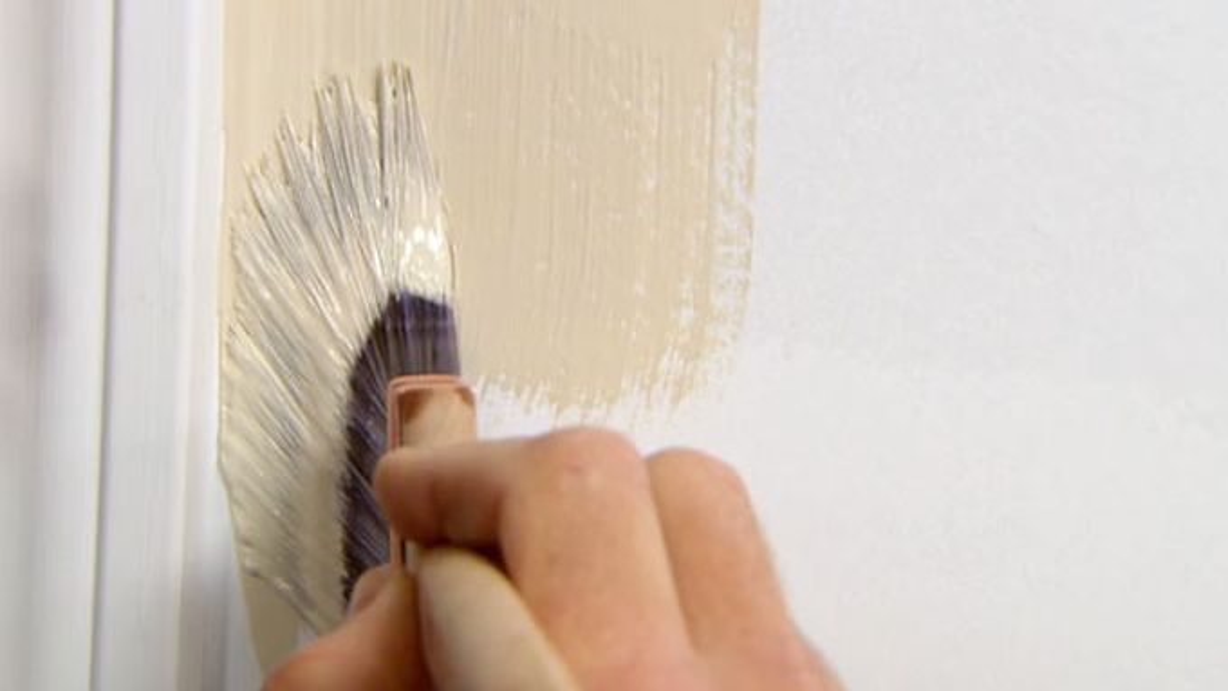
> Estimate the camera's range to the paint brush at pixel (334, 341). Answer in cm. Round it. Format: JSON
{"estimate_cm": 33}
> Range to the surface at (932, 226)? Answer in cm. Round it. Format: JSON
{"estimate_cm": 35}
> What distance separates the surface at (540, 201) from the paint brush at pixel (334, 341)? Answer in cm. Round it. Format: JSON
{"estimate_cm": 4}
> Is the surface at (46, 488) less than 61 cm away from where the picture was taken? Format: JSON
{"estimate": true}
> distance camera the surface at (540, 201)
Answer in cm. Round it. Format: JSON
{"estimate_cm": 34}
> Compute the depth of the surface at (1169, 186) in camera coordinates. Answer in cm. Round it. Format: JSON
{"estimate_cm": 36}
